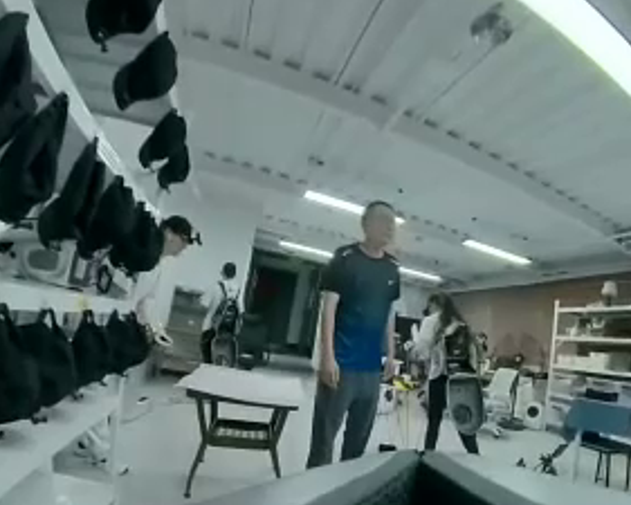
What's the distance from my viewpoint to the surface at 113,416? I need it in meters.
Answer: 1.44
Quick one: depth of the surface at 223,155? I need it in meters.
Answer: 4.26
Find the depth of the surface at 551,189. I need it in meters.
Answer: 2.98
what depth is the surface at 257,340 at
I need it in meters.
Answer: 4.91
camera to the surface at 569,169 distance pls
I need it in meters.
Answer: 2.58
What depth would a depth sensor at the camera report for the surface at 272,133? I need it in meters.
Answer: 3.56
